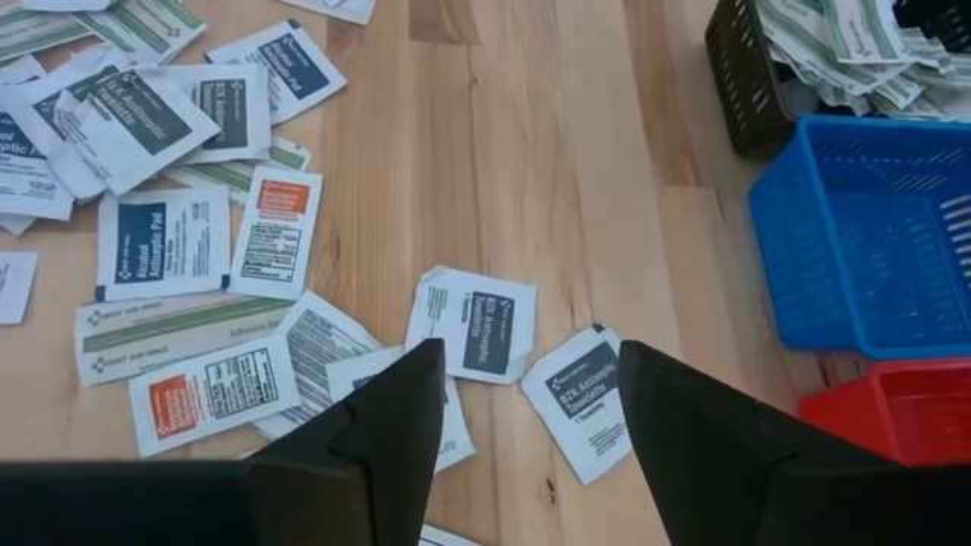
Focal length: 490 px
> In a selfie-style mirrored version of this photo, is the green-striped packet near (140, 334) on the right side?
yes
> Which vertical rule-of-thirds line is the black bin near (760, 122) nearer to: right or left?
right
